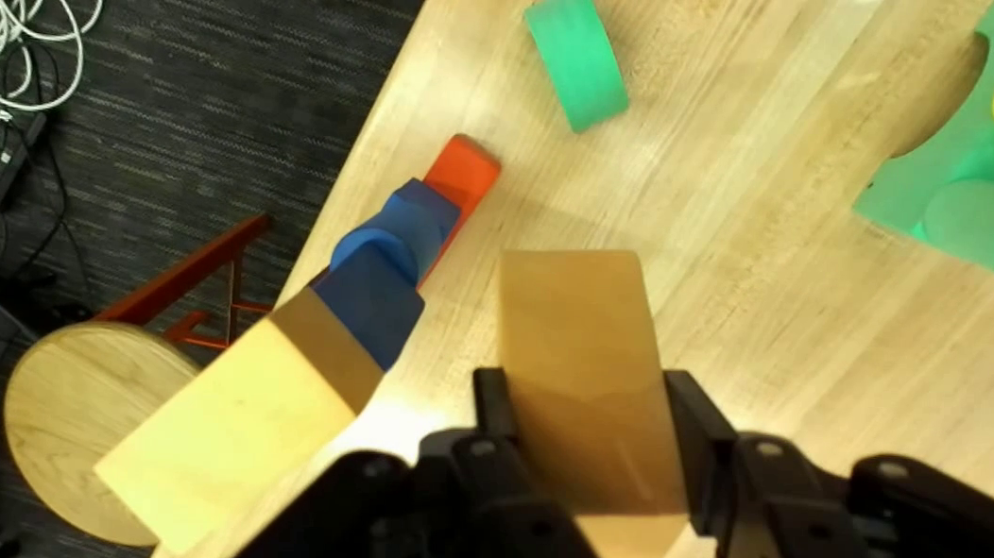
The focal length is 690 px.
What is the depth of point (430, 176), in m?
0.429
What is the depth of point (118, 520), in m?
0.953
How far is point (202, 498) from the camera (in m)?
0.199
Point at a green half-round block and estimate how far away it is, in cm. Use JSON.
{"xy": [575, 45], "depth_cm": 39.3}
